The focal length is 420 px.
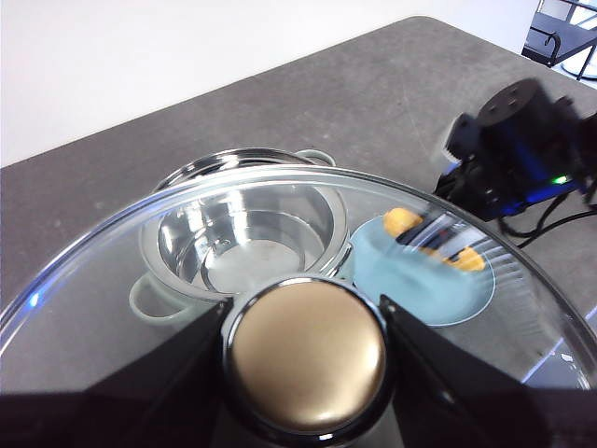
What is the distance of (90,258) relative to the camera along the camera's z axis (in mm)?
176

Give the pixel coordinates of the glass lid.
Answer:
(112, 288)

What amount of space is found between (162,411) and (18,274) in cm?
64.8

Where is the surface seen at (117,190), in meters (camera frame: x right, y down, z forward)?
(-0.315, -0.056, 0.710)

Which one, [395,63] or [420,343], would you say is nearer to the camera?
[420,343]

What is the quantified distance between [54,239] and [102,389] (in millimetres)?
661

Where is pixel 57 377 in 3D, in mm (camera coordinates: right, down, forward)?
(-287, 177, 491)

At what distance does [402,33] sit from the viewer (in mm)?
1074

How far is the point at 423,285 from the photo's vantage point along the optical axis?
1.666 feet

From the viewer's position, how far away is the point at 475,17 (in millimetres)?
1325

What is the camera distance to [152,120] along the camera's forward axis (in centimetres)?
84.3

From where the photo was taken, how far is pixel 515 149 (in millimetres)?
372

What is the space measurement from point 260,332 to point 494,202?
37.5cm

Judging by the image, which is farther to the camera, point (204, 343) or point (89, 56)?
point (89, 56)

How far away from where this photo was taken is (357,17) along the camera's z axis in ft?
3.407

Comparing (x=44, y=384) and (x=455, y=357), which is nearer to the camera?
(x=455, y=357)

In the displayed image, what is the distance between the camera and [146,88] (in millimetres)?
838
